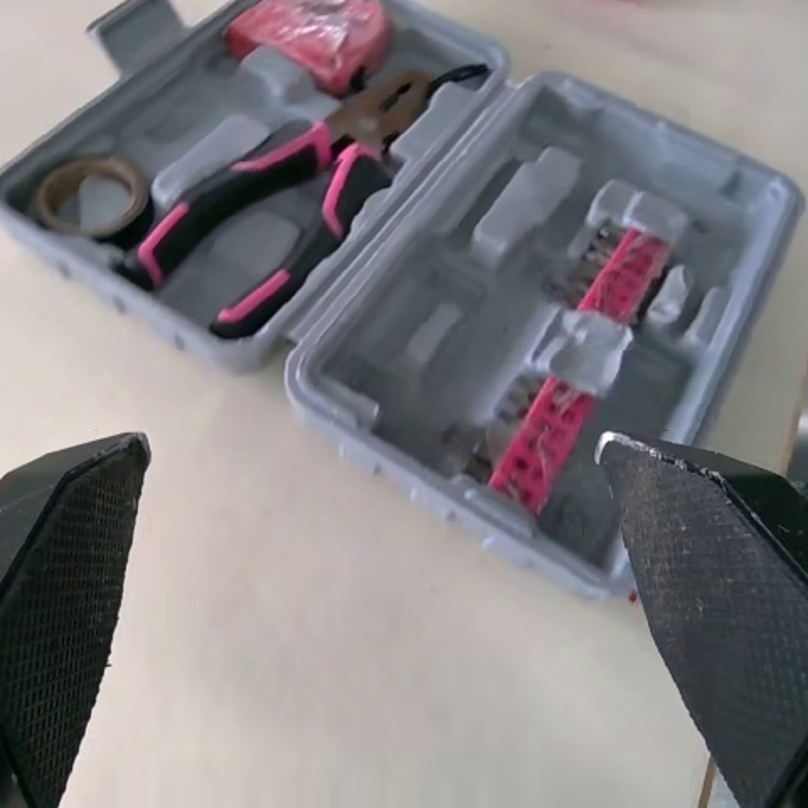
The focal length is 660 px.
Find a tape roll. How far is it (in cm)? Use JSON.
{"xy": [128, 228], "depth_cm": 23.7}
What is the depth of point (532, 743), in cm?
18.0
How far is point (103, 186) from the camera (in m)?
0.250
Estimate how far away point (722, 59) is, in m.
0.334
